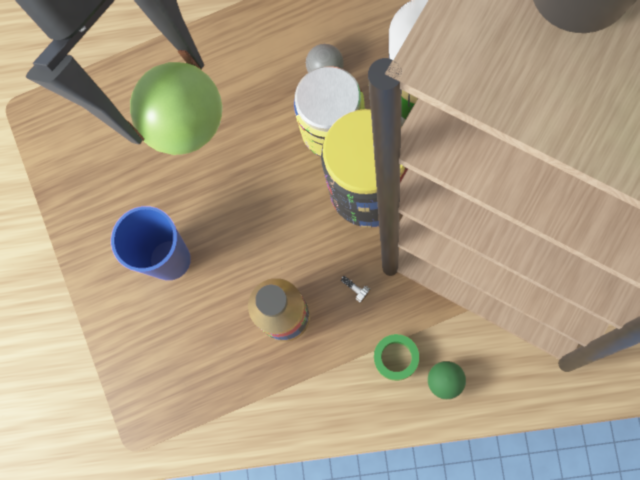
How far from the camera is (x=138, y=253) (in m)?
0.976

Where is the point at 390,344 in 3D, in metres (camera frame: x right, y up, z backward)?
(0.075, -0.112, -0.975)

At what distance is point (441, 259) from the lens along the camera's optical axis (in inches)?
33.39

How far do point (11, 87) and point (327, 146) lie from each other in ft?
1.421

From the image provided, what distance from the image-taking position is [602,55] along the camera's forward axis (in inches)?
18.28

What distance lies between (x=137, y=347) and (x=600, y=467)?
3.729 ft

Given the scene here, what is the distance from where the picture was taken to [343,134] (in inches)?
34.63

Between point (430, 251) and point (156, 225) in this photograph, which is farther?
point (156, 225)

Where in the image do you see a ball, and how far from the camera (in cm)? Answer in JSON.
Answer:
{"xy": [324, 57], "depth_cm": 100.8}

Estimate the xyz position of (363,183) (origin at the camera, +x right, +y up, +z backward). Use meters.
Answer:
(0.041, 0.054, -0.867)

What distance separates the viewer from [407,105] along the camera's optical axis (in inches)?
37.12

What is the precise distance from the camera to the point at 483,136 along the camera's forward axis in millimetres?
597

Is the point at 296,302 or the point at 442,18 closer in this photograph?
the point at 442,18

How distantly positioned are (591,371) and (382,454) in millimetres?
931

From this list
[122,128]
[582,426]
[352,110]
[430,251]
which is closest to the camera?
[122,128]

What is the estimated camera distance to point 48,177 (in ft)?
3.442

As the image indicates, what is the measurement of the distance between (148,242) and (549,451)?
1.111 metres

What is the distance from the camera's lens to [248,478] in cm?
183.6
